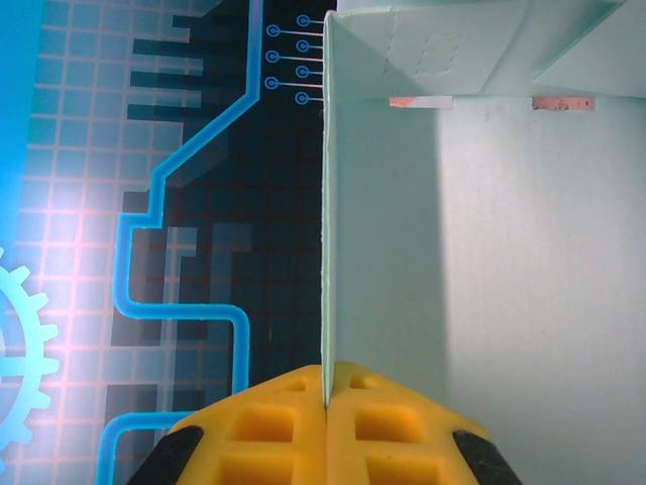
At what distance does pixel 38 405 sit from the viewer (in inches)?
16.20

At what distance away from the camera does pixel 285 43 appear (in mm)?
508

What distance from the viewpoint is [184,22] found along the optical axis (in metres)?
0.49

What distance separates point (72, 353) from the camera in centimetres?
42.3

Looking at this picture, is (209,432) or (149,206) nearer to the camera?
(209,432)

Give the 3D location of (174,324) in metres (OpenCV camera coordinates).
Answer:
(-0.167, 0.093, 0.440)

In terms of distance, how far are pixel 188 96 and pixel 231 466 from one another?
498mm

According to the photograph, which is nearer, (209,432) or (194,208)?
(209,432)

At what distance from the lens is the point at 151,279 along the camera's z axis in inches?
17.51

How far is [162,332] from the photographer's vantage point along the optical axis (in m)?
0.44

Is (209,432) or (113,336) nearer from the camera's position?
(209,432)

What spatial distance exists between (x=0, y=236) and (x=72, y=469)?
0.861 ft

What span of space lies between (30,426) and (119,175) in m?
0.28

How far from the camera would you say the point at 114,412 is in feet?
1.37

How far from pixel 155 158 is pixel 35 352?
24.9 centimetres

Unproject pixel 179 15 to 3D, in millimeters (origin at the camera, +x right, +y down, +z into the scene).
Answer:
(-183, -288, 495)

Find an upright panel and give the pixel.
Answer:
[485, 254]

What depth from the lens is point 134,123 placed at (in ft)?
1.54
